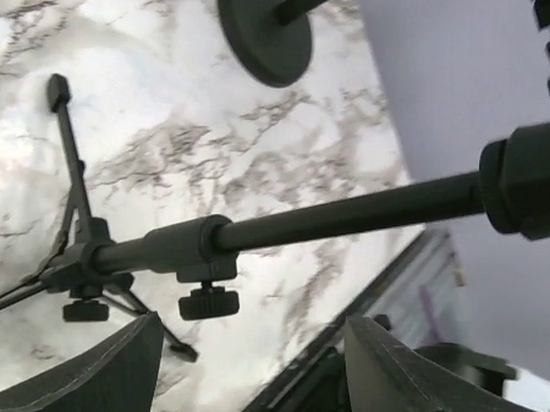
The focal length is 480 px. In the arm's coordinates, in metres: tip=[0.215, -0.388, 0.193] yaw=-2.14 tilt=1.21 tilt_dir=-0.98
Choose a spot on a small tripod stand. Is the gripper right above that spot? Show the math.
Small tripod stand: pixel (87, 290)
Where the gripper would land: (38, 337)
Gap right in the picture ≈ -0.004 m
Gap up in the picture ≈ 0.020 m
Picture right, in the arm's axes = (cos(yaw), sin(yaw)) = (cos(-2.14), sin(-2.14)) = (-0.539, -0.842)
Picture up, in the arm's axes = (-sin(yaw), cos(yaw)) = (0.842, -0.539)
Move = gap right × picture right + gap up × picture up = -0.004 × (-0.539, -0.842) + 0.020 × (0.842, -0.539) = (0.019, -0.007) m
Goal = tip + move = (0.215, -0.388) + (0.019, -0.007) = (0.234, -0.395) m
Distance to move = √(0.019² + (-0.007)²) = 0.02025 m
Lined up (within 0.02 m)? 0.02025 ≥ 0.02, so no
